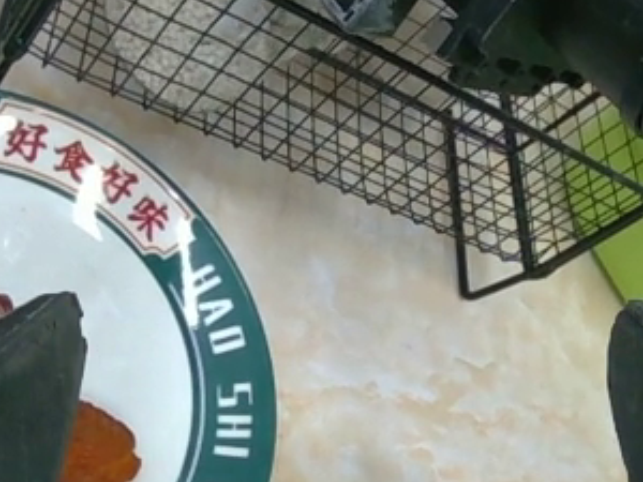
**Is the distance from the camera to the spot at pixel (131,318) greater than the distance to the spot at pixel (26,480)? Answer yes or no.**
Yes

**Report the depth value at the spot at pixel (485,37). Use centimetres.**
23.1

**If I'm looking through this camera, how far away is the spot at pixel (584,465)? Use centimetres.**
45.8

**How far is the spot at pixel (384,320) from me, looking through this camera? Use centimetres.**
42.4

**What's the z-distance of the spot at pixel (346,226) from the camera? Use centimetres.**
43.6

